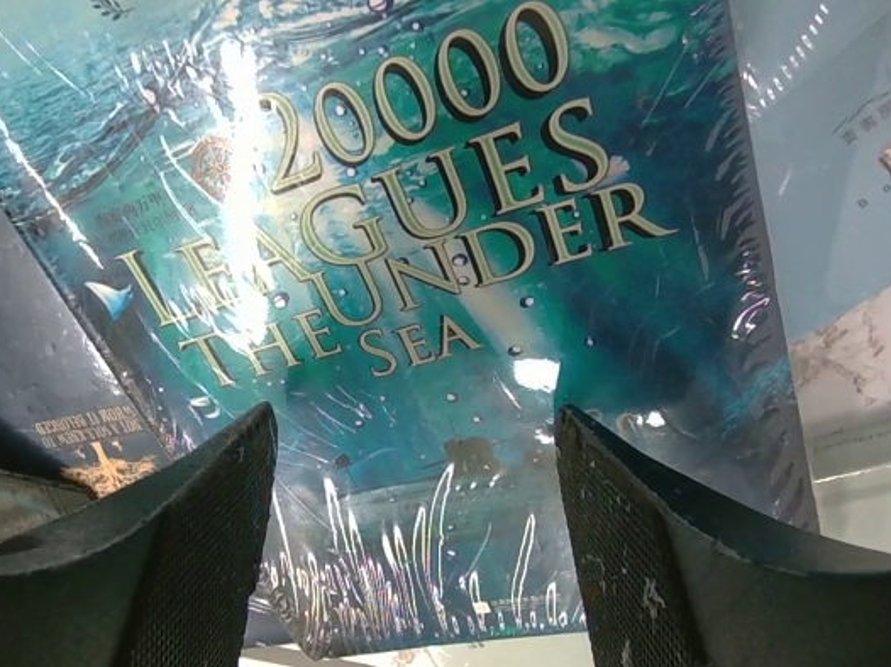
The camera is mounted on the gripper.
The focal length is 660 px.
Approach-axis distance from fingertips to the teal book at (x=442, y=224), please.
around 0.6 inches
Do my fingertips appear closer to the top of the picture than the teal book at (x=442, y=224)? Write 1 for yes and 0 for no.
0
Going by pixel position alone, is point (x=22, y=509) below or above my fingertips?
below
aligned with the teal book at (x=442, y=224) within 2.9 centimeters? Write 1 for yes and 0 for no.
0
